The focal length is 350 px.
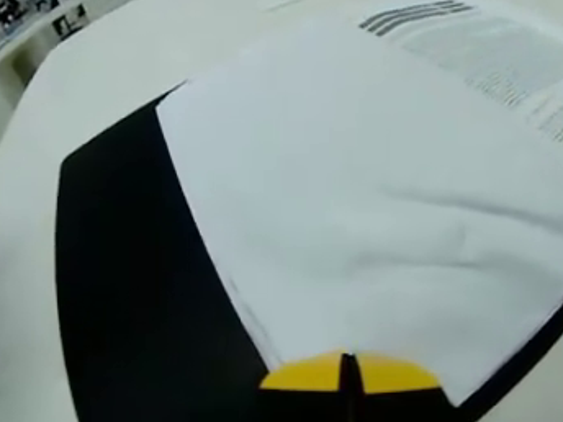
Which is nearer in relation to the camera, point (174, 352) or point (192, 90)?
point (174, 352)

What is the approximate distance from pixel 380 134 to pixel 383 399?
14.6cm

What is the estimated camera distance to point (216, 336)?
0.145 meters

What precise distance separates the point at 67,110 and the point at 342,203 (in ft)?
1.268

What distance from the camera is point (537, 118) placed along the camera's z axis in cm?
15.9

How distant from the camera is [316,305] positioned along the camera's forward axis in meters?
0.139

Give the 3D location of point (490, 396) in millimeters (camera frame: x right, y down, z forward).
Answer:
(74, 72, 98)

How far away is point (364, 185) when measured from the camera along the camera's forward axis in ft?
0.551

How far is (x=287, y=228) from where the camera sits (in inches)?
6.57

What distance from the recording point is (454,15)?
0.852ft

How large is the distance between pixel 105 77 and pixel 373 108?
1.203 ft

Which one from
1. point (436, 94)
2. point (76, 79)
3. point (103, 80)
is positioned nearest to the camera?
point (436, 94)

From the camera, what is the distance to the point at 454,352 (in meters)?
0.109

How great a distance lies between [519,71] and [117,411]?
0.324m

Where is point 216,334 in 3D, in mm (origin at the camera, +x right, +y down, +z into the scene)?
(-30, 54, 146)

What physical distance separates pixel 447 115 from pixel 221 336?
0.559ft

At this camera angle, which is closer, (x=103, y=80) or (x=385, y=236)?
(x=385, y=236)

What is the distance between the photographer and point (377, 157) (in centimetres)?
17.6

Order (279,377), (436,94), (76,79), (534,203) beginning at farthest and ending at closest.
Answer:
(76,79) → (436,94) → (534,203) → (279,377)

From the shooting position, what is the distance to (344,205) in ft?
0.539

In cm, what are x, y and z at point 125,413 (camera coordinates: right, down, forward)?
(-7.9, 9.4, 13.2)

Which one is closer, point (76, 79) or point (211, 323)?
point (211, 323)

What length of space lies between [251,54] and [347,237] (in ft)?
0.713
